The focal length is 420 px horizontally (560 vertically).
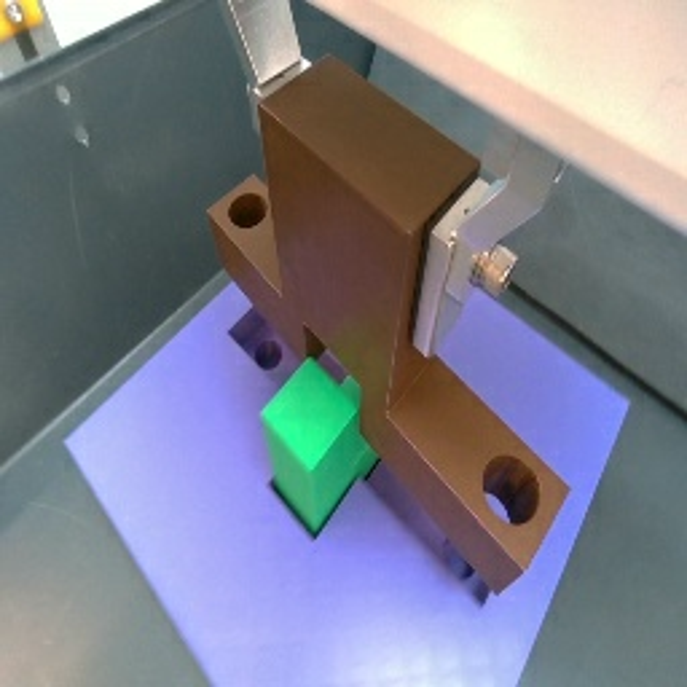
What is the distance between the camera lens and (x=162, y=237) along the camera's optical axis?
12.52 inches

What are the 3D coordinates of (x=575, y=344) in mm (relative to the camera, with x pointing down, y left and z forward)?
(1, -190, 330)

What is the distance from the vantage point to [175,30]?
282mm

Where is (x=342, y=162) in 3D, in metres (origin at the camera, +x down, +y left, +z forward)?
(-0.036, -0.002, 0.111)

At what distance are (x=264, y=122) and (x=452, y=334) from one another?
17.6cm

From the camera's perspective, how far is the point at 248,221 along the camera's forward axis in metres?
0.220

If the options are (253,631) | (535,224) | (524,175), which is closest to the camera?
(524,175)

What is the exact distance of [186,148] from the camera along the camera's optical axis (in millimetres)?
312

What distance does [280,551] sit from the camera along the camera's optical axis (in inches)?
8.00

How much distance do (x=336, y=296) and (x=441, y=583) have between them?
12.3 cm

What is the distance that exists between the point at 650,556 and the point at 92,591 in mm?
339

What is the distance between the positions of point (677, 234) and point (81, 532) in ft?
1.402

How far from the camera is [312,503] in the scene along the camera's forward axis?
188mm

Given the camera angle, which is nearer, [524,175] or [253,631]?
[524,175]

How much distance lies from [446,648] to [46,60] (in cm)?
31.7

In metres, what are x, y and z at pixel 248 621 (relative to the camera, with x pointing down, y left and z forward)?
(0.095, 0.040, 0.189)

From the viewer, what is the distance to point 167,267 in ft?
1.077

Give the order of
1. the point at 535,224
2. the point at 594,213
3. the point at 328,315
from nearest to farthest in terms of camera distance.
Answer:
the point at 328,315 → the point at 594,213 → the point at 535,224

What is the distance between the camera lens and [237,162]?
34.7cm

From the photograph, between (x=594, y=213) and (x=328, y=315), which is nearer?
(x=328, y=315)

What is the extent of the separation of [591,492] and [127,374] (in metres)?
0.309

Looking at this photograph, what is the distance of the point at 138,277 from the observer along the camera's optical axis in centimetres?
31.3

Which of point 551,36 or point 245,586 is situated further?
point 245,586
